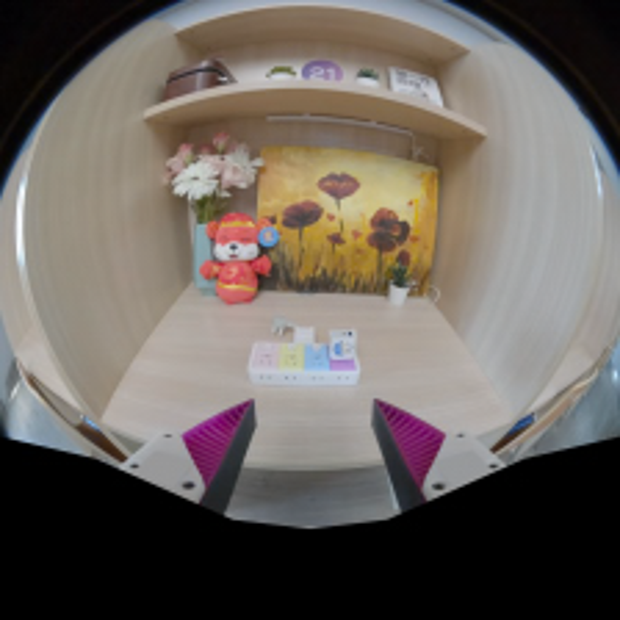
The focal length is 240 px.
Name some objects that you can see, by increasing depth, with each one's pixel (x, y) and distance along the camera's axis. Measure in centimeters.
1. white power adapter: [341, 341]; 38.2 cm
2. white power adapter: [300, 333]; 45.8 cm
3. red plush bear: [236, 264]; 56.5 cm
4. blue flower vase: [203, 244]; 56.6 cm
5. poppy flower painting: [344, 217]; 59.3 cm
6. small potted plant: [399, 275]; 61.5 cm

